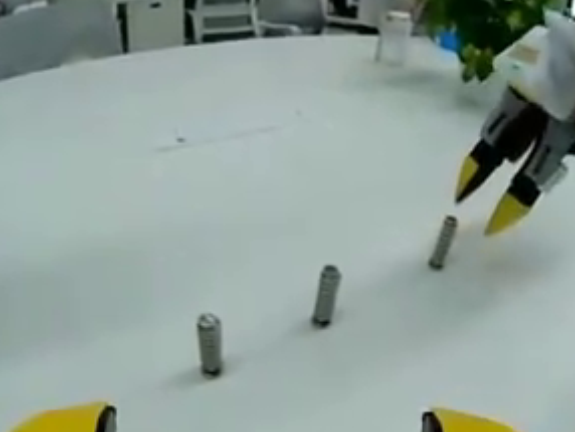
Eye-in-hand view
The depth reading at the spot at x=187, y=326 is three hundred twenty-five millimetres.
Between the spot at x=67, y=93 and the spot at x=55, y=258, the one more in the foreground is the spot at x=55, y=258.
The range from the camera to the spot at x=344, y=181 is five hundred twenty-nine millimetres.
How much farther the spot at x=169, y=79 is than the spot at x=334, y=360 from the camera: five hundred thirty-eight millimetres.
